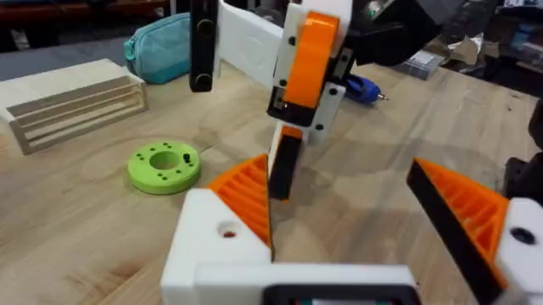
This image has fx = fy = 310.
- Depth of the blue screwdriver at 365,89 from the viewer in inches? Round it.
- 24 in.
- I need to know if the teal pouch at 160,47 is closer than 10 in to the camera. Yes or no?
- No.
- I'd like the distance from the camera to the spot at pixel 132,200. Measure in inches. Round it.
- 14 in.
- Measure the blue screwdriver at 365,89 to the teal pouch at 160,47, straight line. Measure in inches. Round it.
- 16 in.
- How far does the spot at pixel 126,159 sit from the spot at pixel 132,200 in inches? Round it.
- 3 in.
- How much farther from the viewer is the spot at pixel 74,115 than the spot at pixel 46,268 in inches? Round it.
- 6 in.
